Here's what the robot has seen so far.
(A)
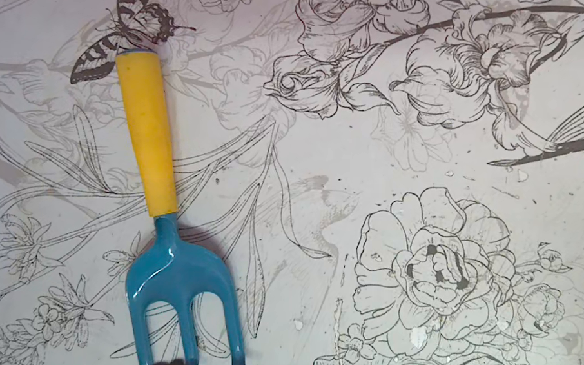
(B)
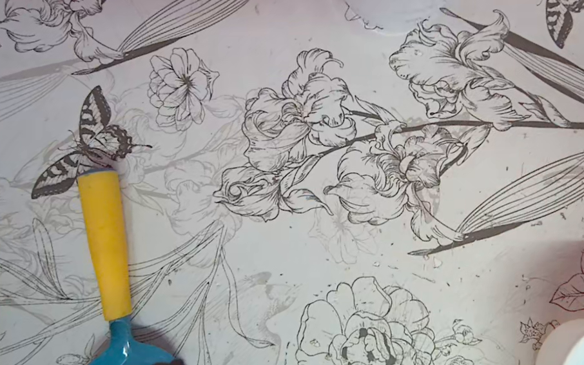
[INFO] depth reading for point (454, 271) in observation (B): 328 millimeters
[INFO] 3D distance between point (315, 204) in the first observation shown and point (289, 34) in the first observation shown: 111 millimeters
